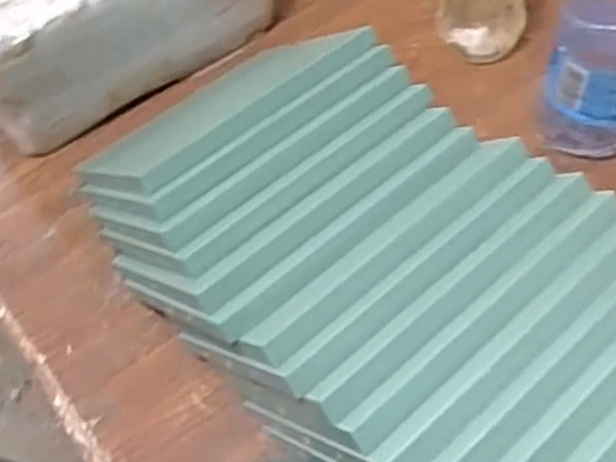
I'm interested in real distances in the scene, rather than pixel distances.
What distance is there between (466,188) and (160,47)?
248 millimetres

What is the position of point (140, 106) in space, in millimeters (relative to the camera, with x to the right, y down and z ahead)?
(-121, -90, 554)

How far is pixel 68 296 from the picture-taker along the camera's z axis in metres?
0.468

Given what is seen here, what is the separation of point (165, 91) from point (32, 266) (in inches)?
6.44

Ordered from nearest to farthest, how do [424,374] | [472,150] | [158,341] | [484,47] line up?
[424,374] → [472,150] → [158,341] → [484,47]

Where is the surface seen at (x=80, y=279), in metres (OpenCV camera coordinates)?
(-0.140, 0.030, 0.475)

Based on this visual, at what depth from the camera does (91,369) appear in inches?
17.46

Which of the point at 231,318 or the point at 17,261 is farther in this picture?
the point at 17,261

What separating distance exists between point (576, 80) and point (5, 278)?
14.55 inches

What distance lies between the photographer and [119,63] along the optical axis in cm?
51.4

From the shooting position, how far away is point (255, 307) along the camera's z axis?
358mm

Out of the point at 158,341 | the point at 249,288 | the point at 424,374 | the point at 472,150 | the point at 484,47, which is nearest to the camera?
the point at 424,374

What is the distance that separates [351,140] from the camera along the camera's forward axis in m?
0.419

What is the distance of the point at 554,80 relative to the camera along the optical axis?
1.625ft

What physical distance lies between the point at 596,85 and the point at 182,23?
10.60 inches

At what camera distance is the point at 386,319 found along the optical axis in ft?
1.137

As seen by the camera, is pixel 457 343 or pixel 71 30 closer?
pixel 457 343

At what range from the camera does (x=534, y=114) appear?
1.784 ft

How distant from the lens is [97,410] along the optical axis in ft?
1.411

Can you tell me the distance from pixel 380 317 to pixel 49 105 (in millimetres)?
282

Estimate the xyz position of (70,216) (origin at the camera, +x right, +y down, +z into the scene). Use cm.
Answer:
(-15.5, -1.0, 50.0)

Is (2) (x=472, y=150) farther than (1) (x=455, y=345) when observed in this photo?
Yes

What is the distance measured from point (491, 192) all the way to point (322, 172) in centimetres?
8.7
